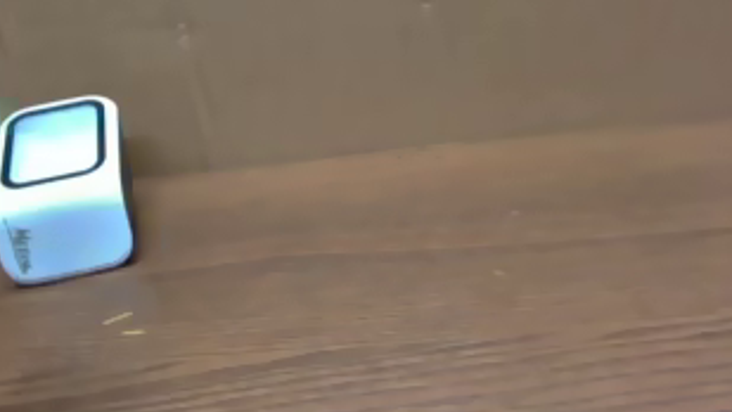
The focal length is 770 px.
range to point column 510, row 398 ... 37 cm
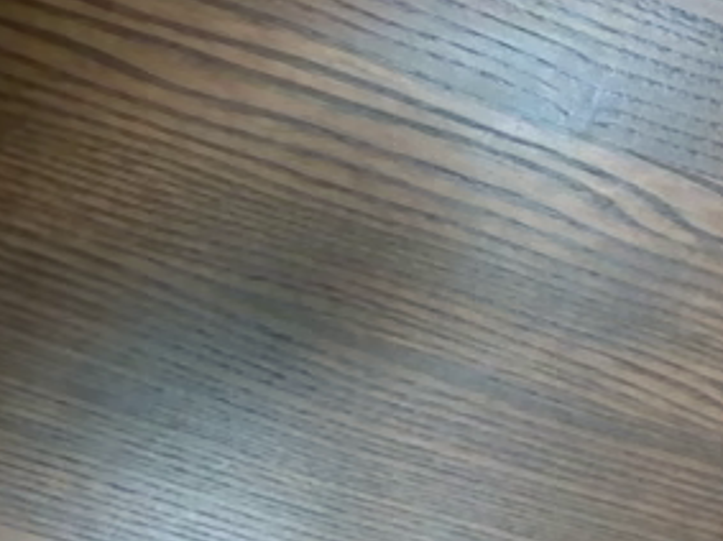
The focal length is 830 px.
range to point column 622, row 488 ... 25 cm
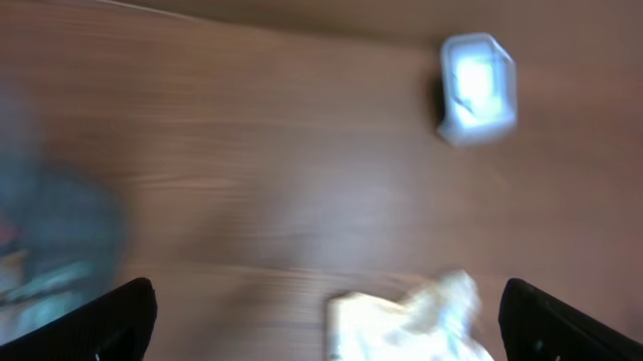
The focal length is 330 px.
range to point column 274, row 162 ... 48 cm
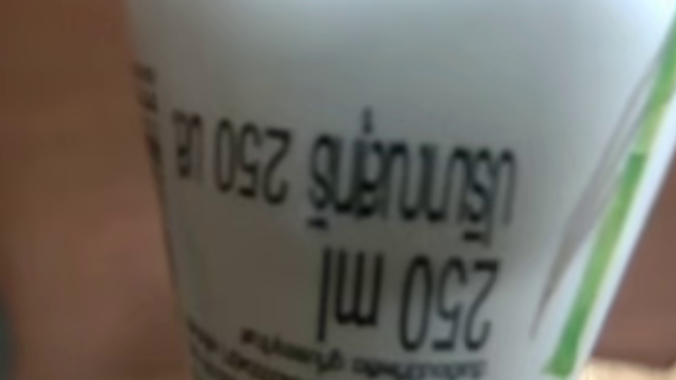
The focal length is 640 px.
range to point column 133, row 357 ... 45 cm
